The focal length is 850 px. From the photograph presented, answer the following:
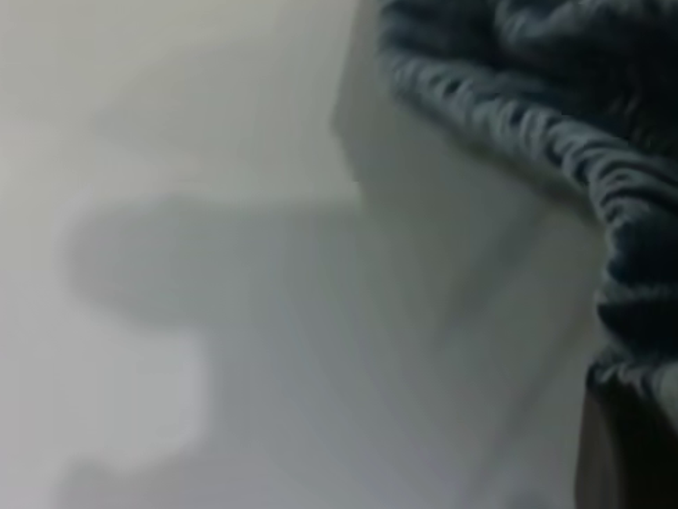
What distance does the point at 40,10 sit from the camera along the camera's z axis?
215 mm

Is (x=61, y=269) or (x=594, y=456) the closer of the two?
(x=594, y=456)

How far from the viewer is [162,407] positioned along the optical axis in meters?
0.213

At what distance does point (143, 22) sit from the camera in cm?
21.8

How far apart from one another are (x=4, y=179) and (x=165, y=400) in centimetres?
6.7

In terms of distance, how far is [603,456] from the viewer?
0.100m

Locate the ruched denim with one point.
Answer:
(641, 167)

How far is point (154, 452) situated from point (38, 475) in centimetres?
2.7

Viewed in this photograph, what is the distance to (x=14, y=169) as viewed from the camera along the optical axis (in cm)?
21.2

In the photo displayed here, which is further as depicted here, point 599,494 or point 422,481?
point 422,481

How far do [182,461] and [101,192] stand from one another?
7.0cm

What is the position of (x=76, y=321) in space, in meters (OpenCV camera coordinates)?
(-0.064, 0.016, 0.212)

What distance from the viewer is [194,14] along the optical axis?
0.220m

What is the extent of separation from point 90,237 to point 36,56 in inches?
1.84

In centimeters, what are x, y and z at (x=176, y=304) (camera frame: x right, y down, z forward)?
(-4.1, 1.3, 21.4)

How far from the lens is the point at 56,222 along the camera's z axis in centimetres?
21.3

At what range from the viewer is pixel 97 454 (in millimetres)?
210
